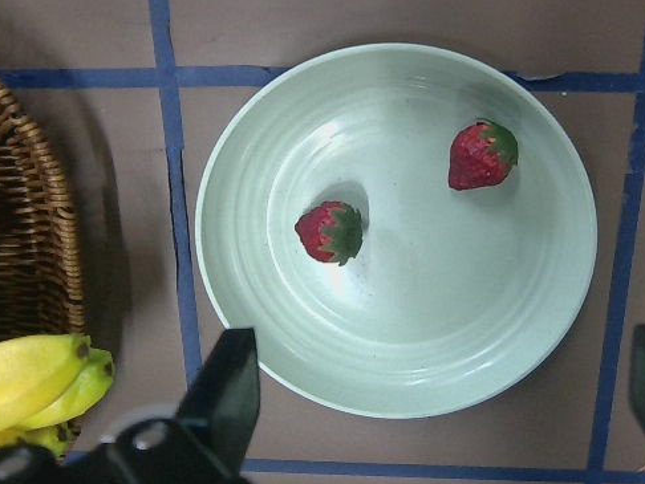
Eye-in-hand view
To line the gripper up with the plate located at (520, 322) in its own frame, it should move 2.0 in to the right and 2.6 in down.
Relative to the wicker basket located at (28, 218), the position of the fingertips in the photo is lower.
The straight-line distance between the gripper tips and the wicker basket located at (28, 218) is 10.4 in.
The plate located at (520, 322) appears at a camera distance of 12.9 in.
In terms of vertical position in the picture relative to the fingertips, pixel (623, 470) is further down.
